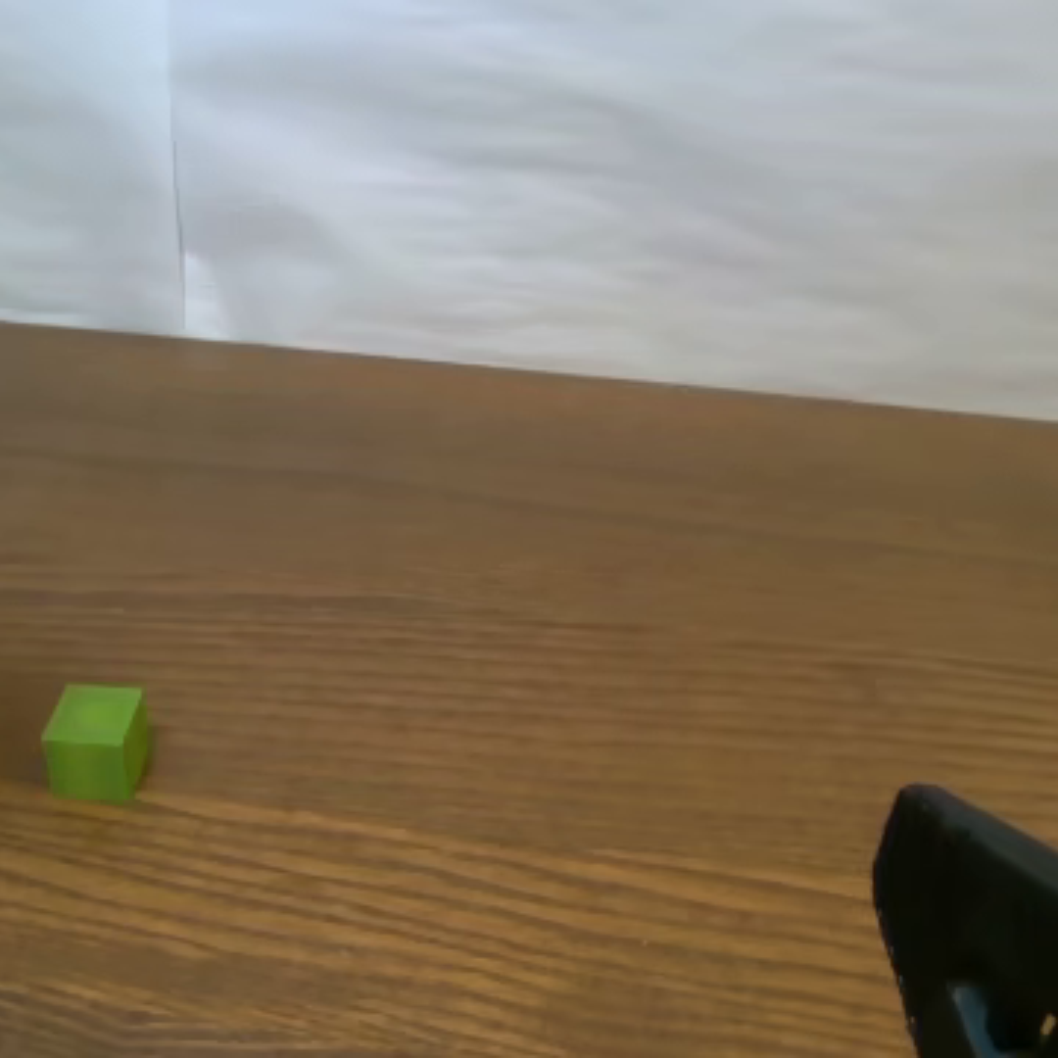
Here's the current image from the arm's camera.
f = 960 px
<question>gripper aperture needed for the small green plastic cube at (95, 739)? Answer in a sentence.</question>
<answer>The real-world width of the small green plastic cube at (95, 739) is close to 1.3 inches.</answer>
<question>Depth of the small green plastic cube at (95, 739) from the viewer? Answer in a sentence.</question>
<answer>From the viewpoint of this photo, the small green plastic cube at (95, 739) is 12.1 inches away.</answer>
